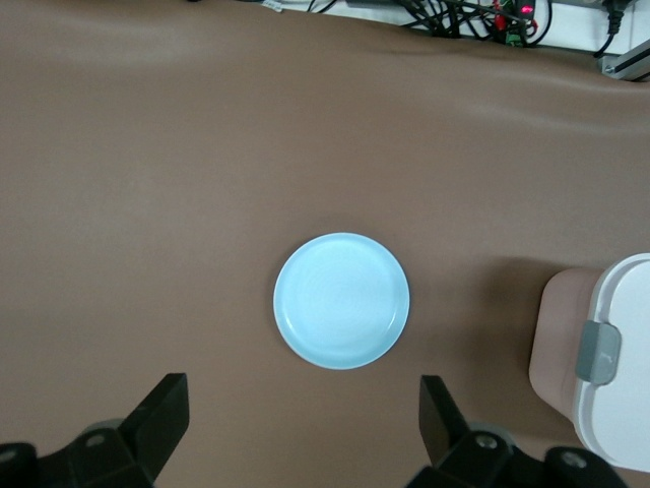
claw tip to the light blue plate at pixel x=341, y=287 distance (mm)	387
